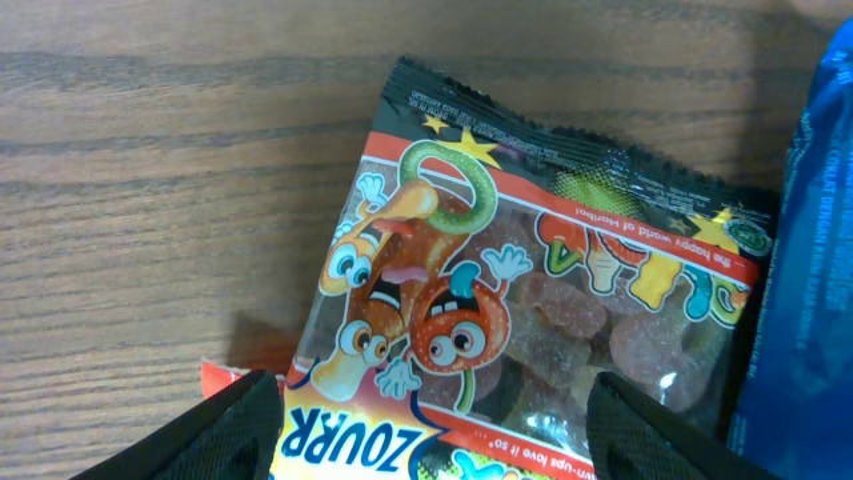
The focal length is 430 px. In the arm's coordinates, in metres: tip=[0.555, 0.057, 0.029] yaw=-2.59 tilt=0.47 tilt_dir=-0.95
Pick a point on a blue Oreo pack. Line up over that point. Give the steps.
Blue Oreo pack: pixel (792, 426)
Spot straight below the gripper: (427, 377)
Error right in the picture ≈ 0.084 m
Error up in the picture ≈ -0.008 m
Picture right, in the arm's axes = (cos(yaw), sin(yaw)) = (cos(-2.59), sin(-2.59)) = (-0.852, -0.524)
Picture up, in the arm's axes = (-sin(yaw), cos(yaw)) = (0.524, -0.852)
Move = error right · picture right + error up · picture up = 0.084 · (-0.852, -0.524) + (-0.008) · (0.524, -0.852) = (-0.076, -0.037) m
New position = tip + move = (0.555, 0.057) + (-0.076, -0.037) = (0.479, 0.020) m
Distance to move = √((-0.076)² + (-0.037)²) = 0.085 m
Lined up before moving (within 0.02 m)? 0.085 ≥ 0.02, so no
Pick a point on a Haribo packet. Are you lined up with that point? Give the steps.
Haribo packet: pixel (543, 260)
Spot straight below the gripper: (427, 377)
Error right in the picture ≈ 0.029 m
Error up in the picture ≈ 0.029 m
Picture right, in the arm's axes = (cos(yaw), sin(yaw)) = (cos(-2.59), sin(-2.59)) = (-0.852, -0.524)
Picture up, in the arm's axes = (-sin(yaw), cos(yaw)) = (0.524, -0.852)
Move = error right · picture right + error up · picture up = 0.029 · (-0.852, -0.524) + 0.029 · (0.524, -0.852) = (-0.010, -0.040) m
New position = tip + move = (0.555, 0.057) + (-0.010, -0.040) = (0.545, 0.017) m
Distance to move = √((-0.010)² + (-0.040)²) = 0.041 m
Lined up (within 0.02 m)? 0.041 ≥ 0.02, so no
